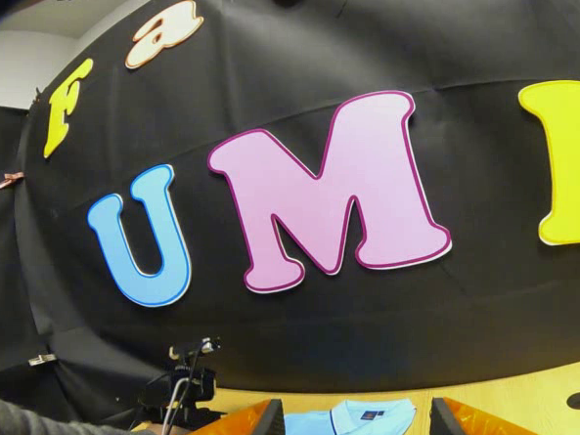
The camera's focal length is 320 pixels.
The spot at 529,309 closer than the spot at 351,403?
Yes.
The spot at 407,136 closer than the spot at 251,96?
Yes.
From the camera, how far is the spot at 217,162? Reply in plain English.
The distance between the lens and the spot at 217,162 is 54cm.
What's the distance from my viewpoint to the spot at 245,167? Reply in plain English.
The spot at 245,167 is at a depth of 52cm.
what is distance of the spot at 243,117 to the camera
Reply in plain English.
The picture puts the spot at 243,117 at a depth of 52cm.
How far apart, point to point, are the spot at 245,167 and the spot at 243,117? Reply in plain English.
Straight-line distance, the spot at 245,167 to the spot at 243,117: 10cm.
what is distance between the spot at 217,162 and the spot at 407,136
Reply in plain English.
The real-world distance between the spot at 217,162 and the spot at 407,136 is approximately 32cm.
